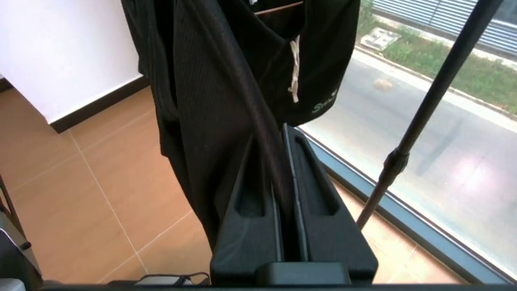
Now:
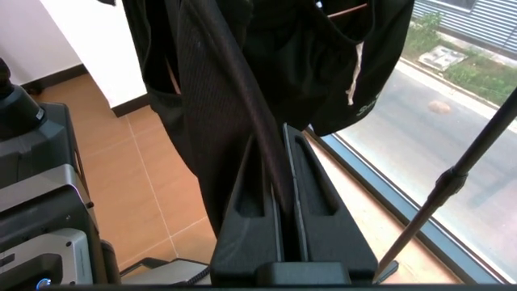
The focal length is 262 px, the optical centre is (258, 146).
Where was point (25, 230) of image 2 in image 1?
out of view
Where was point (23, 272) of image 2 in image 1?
out of view
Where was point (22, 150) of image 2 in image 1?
out of view
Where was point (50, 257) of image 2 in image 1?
out of view
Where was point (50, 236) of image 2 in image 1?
out of view
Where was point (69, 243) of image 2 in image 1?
out of view
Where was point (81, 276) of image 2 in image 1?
out of view
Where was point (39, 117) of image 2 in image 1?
out of view
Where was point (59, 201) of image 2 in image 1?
out of view
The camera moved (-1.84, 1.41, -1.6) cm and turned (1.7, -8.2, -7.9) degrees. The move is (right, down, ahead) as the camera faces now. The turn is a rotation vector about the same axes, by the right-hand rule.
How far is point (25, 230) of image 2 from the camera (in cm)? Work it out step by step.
In image 1: out of view, so can't triangulate
Depth ≈ 37.8 cm
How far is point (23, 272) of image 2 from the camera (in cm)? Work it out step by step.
In image 1: out of view, so can't triangulate
Depth ≈ 34.2 cm
